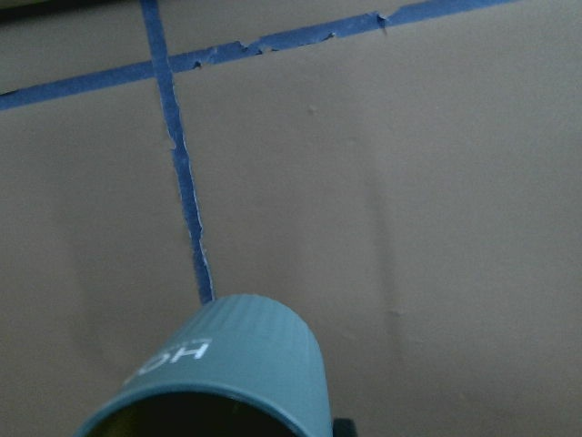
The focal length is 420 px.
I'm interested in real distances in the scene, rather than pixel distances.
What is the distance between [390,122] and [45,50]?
0.204 meters

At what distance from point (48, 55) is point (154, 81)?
0.065 m

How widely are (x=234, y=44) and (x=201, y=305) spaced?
15.2 centimetres

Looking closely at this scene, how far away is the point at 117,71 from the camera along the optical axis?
243 mm

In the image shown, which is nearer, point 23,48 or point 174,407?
point 174,407

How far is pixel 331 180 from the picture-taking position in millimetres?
241

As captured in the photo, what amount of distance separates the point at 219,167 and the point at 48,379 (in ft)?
0.547

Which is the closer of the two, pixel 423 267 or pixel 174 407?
pixel 174 407

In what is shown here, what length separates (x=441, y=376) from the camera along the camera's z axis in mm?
243

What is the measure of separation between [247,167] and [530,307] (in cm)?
18.0

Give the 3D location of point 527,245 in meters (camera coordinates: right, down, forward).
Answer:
(0.133, 0.016, 0.236)

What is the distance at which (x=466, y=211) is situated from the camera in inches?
9.34

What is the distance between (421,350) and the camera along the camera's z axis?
244 mm

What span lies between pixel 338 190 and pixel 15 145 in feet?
0.632

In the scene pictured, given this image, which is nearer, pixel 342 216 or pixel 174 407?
pixel 174 407

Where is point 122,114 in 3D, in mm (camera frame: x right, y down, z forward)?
(-99, -60, 244)

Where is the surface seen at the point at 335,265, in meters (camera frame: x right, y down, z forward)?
(0.025, 0.028, 0.243)

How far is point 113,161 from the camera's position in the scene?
24.6 cm

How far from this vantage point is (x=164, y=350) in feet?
0.429

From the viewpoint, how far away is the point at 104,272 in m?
0.251

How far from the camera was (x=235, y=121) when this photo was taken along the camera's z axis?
24.1 centimetres
